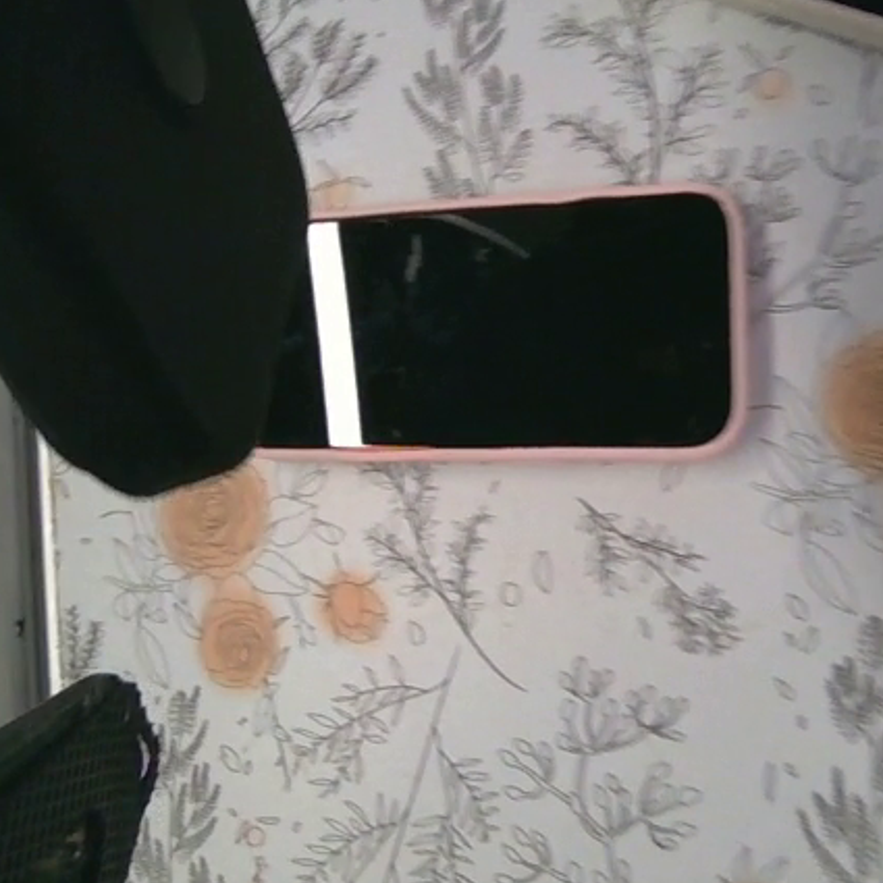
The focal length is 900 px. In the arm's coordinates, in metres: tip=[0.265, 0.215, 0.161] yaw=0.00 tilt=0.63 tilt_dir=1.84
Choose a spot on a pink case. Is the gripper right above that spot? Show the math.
Pink case: pixel (661, 456)
Going straight down, the gripper lands at: (641, 616)
Offset right in the picture: about 0.007 m
Offset up in the picture: about 0.042 m
Picture right, in the arm's axes = (cos(yaw), sin(yaw)) = (cos(0.00), sin(0.00)) = (1.000, 0.000)
Picture up, in the arm's axes = (-sin(yaw), cos(yaw)) = (0.000, 1.000)
Move = offset right * picture right + offset up * picture up = 0.007 * (1.000, 0.000) + 0.042 * (0.000, 1.000) = (0.007, 0.042) m
New position = tip + move = (0.265, 0.215) + (0.007, 0.042) = (0.272, 0.257) m
Length of the move = sqrt(0.007^2 + 0.042^2) = 0.043 m
Lined up (within 0.02 m)? 0.043 >= 0.02, so no
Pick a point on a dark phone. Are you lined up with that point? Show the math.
Dark phone: pixel (507, 327)
Going straight down, the gripper lands at: (641, 616)
Offset right in the picture: about -0.034 m
Offset up in the picture: about 0.079 m
Picture right, in the arm's axes = (cos(yaw), sin(yaw)) = (cos(0.00), sin(0.00)) = (1.000, 0.000)
Picture up, in the arm's axes = (-sin(yaw), cos(yaw)) = (0.000, 1.000)
Move = offset right * picture right + offset up * picture up = -0.034 * (1.000, 0.000) + 0.079 * (0.000, 1.000) = (-0.034, 0.079) m
New position = tip + move = (0.265, 0.215) + (-0.034, 0.079) = (0.231, 0.294) m
Length of the move = sqrt((-0.034)^2 + 0.079^2) = 0.086 m
Lined up (within 0.02 m)? 0.086 >= 0.02, so no
